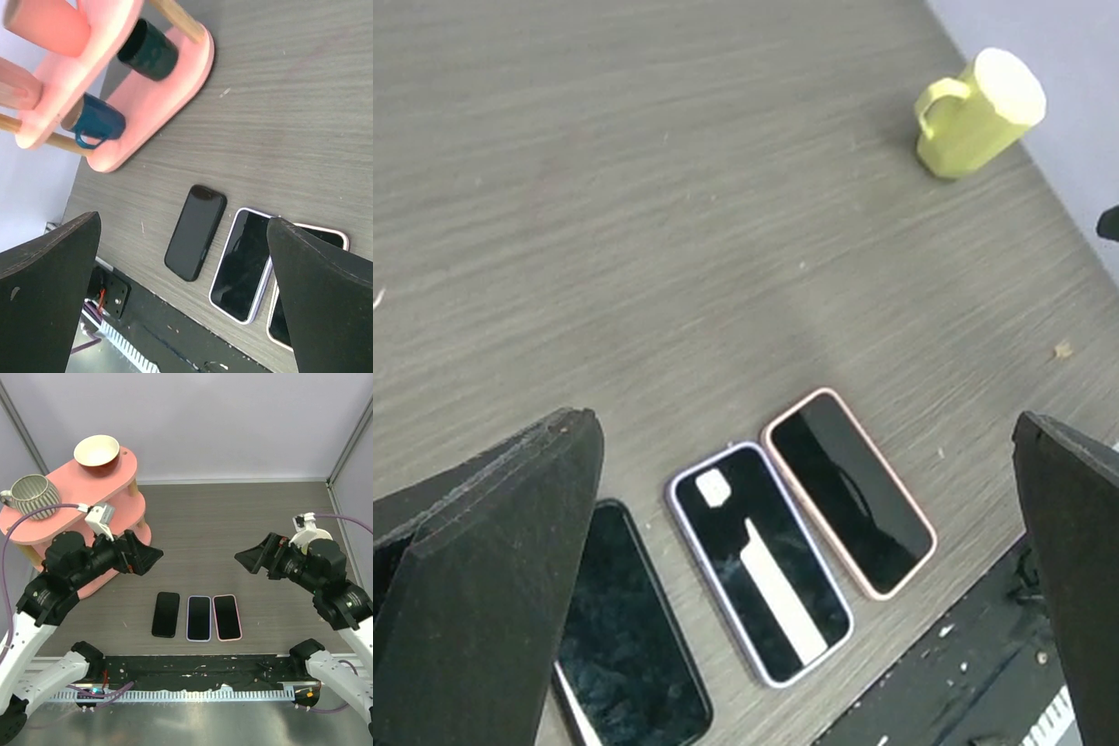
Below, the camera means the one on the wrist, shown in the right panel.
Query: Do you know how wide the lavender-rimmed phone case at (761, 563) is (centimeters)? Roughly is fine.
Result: Around 7 centimeters across.
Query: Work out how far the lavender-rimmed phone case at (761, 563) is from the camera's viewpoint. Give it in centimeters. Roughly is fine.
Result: Close to 47 centimeters.
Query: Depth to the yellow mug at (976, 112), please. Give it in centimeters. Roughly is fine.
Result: 64 centimeters, roughly.
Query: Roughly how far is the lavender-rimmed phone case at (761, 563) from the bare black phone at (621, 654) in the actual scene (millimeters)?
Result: I get 103 millimeters.
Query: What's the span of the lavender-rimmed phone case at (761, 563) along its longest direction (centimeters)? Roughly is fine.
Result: Best guess, 15 centimeters.
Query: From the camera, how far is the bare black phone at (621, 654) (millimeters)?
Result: About 410 millimeters.
